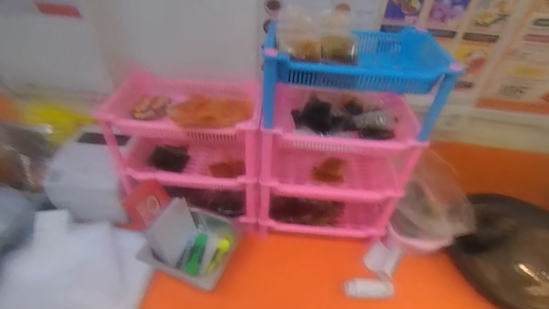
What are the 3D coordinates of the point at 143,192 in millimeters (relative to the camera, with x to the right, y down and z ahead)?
(-243, 71, 549)

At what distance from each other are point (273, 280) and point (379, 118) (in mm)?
438

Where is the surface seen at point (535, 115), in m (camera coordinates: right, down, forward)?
(0.654, -0.097, 0.739)

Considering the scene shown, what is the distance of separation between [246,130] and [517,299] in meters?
0.694

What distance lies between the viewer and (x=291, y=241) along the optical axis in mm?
715

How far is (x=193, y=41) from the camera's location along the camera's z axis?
766 mm

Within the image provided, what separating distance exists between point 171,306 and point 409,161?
1.769ft

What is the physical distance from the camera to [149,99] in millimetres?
618

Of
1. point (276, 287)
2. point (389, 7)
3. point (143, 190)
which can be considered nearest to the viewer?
point (143, 190)

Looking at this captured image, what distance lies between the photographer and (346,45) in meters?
0.509

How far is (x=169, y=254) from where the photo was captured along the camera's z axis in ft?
1.987

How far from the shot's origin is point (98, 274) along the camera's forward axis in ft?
1.969

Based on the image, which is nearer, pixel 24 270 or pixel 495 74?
pixel 24 270

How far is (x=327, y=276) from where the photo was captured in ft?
2.431

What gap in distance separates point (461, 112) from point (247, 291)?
69.4cm

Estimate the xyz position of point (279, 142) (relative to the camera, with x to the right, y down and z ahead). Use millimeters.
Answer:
(9, -23, 547)

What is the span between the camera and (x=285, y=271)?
709 millimetres

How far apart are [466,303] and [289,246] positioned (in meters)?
0.443

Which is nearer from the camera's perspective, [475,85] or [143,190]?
[143,190]

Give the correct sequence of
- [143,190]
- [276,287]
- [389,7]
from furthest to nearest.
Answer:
1. [276,287]
2. [389,7]
3. [143,190]

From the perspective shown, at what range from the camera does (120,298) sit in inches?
22.85

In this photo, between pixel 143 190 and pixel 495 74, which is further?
pixel 495 74

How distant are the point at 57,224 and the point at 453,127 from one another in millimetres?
975
